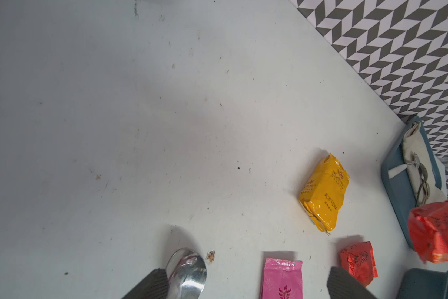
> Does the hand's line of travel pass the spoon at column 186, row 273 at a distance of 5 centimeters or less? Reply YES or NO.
NO
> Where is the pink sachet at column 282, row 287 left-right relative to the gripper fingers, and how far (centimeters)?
For the pink sachet at column 282, row 287: 6.1 centimeters to the right.
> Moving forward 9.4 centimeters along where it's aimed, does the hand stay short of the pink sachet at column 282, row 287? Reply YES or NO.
NO
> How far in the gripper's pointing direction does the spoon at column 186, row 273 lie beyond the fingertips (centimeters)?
4.1 centimeters along the approach axis.
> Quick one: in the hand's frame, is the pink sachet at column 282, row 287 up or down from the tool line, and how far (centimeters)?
The TCP, moving up or down in the end effector's frame to center on the pink sachet at column 282, row 287, needs to go 13.2 centimeters down.
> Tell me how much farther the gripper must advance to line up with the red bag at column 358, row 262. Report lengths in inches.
4.9 inches from the fingertips.
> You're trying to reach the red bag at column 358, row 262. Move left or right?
The answer is right.
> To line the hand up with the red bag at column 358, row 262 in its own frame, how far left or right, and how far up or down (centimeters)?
To line the gripper up with the red bag at column 358, row 262 in its own frame, it should move 19.8 centimeters to the right and 16.8 centimeters down.
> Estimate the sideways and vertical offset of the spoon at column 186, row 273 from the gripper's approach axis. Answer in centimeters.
To center the spoon at column 186, row 273 on the tool axis, the gripper moves 3.9 centimeters to the left and 6.8 centimeters down.
